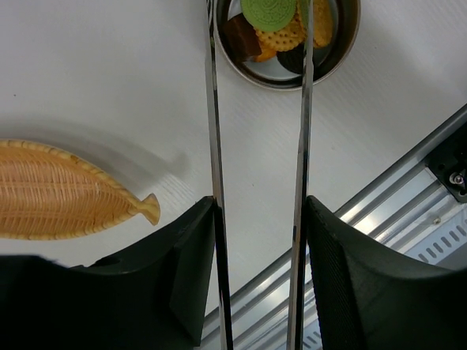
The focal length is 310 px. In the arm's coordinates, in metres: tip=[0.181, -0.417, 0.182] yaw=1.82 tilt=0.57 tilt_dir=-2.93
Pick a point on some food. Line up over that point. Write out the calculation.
Food: pixel (269, 1)
Spot straight below the gripper: (257, 133)
Offset right in the picture: about 0.010 m
Offset up in the picture: about 0.111 m
Picture right, in the arm's axes = (cos(yaw), sin(yaw)) = (cos(1.82), sin(1.82)) = (-0.247, 0.969)
Picture up, in the arm's axes = (-sin(yaw), cos(yaw)) = (-0.969, -0.247)
Move = offset right * picture right + offset up * picture up = 0.010 * (-0.247, 0.969) + 0.111 * (-0.969, -0.247) = (-0.110, -0.018) m
New position = tip + move = (0.181, -0.417) + (-0.110, -0.018) = (0.071, -0.435) m
Distance to move = sqrt((-0.110)^2 + (-0.018)^2) = 0.111 m
Lined up before moving (within 0.02 m)? 0.111 >= 0.02, so no
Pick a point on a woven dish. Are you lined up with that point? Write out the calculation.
Woven dish: pixel (55, 187)
Spot straight below the gripper: (257, 133)
Offset right in the picture: about -0.215 m
Offset up in the picture: about -0.055 m
Picture right, in the arm's axes = (cos(yaw), sin(yaw)) = (cos(1.82), sin(1.82)) = (-0.247, 0.969)
Picture up, in the arm's axes = (-sin(yaw), cos(yaw)) = (-0.969, -0.247)
Move = offset right * picture right + offset up * picture up = -0.215 * (-0.247, 0.969) + (-0.055) * (-0.969, -0.247) = (0.106, -0.195) m
New position = tip + move = (0.181, -0.417) + (0.106, -0.195) = (0.287, -0.612) m
Distance to move = sqrt(0.106^2 + (-0.195)^2) = 0.222 m
Lined up (within 0.02 m)? 0.222 >= 0.02, so no
